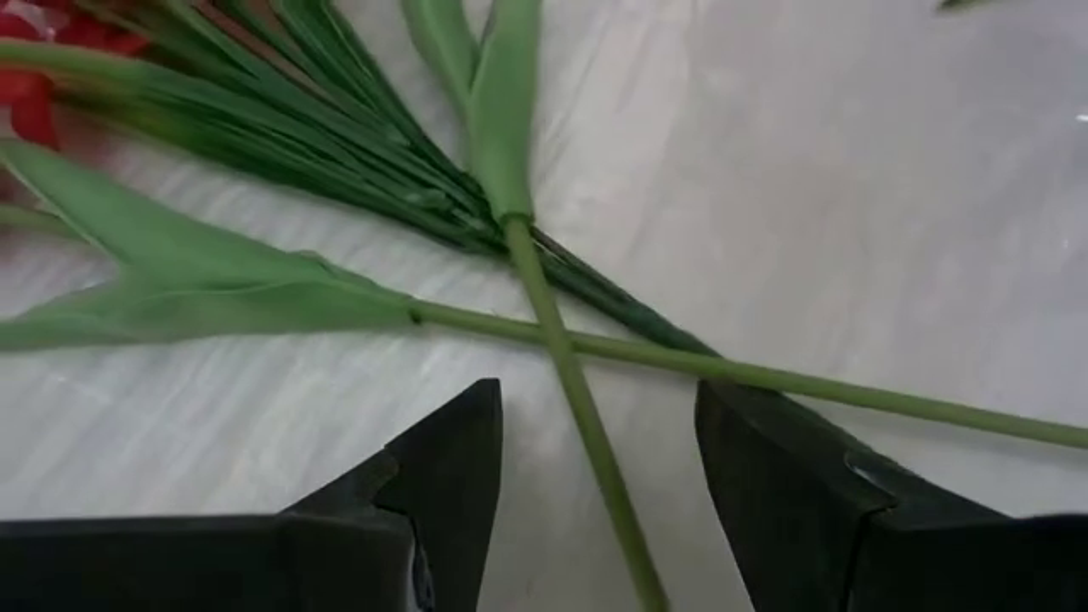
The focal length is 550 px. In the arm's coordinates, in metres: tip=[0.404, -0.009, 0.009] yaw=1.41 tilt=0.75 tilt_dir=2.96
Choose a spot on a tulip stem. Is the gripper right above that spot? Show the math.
Tulip stem: at (570, 383)
Where the gripper would land: (598, 413)
Error right in the image ≈ -0.006 m
Error up in the image ≈ 0.006 m
Image right, in the arm's axes = (cos(yaw), sin(yaw)) = (cos(1.41), sin(1.41)) = (0.160, 0.987)
Image up, in the arm's axes = (-sin(yaw), cos(yaw)) = (-0.987, 0.160)
Move = error right · image right + error up · image up = -0.006 · (0.160, 0.987) + 0.006 · (-0.987, 0.160) = (-0.007, -0.005) m
New position = tip + move = (0.404, -0.009) + (-0.007, -0.005) = (0.397, -0.014) m
Distance to move = √((-0.007)² + (-0.005)²) = 0.009 m
Lined up (within 0.02 m)? 0.009 < 0.02, so yes
